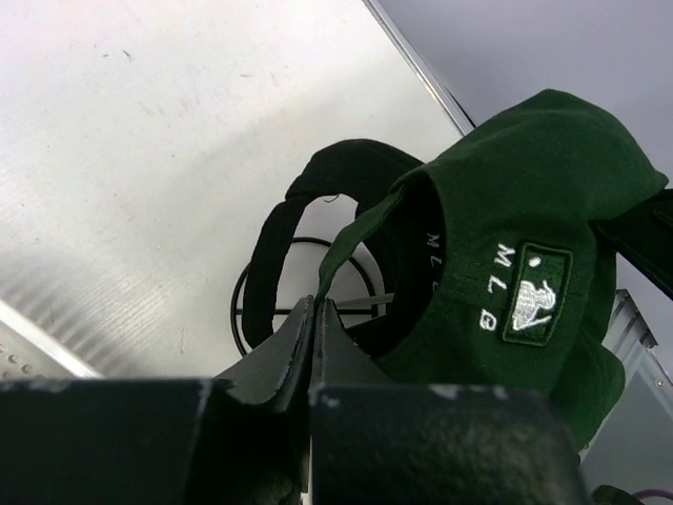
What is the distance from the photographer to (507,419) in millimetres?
31

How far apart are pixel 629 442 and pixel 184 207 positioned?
24.22 inches

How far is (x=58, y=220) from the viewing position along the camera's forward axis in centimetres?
32.9

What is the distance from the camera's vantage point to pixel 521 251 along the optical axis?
144mm

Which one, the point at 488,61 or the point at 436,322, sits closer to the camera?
the point at 436,322

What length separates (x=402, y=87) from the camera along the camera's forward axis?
1.548ft

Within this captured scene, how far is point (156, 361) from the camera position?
342 millimetres

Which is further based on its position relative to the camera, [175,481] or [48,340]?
[48,340]

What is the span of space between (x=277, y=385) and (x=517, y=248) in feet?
0.346

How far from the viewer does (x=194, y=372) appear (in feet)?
1.154

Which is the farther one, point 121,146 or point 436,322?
point 121,146

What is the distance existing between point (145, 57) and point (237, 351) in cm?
27.8

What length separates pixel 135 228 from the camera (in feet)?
1.147

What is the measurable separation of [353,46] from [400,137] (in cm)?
11.2

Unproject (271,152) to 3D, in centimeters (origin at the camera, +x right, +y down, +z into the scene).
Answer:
(-6.1, -10.3, 40.3)

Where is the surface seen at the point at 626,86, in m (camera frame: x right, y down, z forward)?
(0.282, -0.165, 0.395)

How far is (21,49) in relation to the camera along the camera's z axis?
33.5 cm
